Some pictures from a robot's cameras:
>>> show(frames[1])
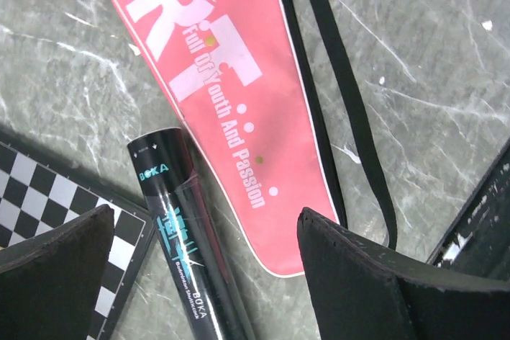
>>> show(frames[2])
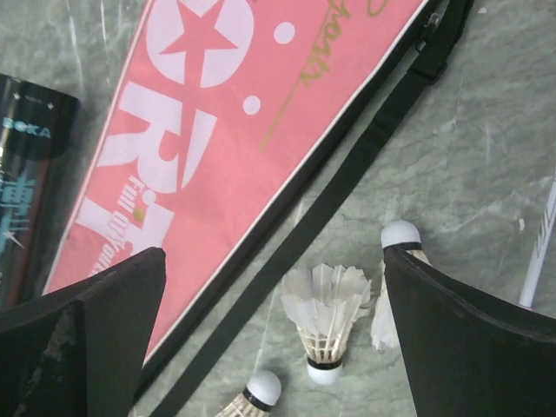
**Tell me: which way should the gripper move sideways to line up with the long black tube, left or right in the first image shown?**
Left

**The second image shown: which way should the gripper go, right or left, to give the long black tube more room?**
Right

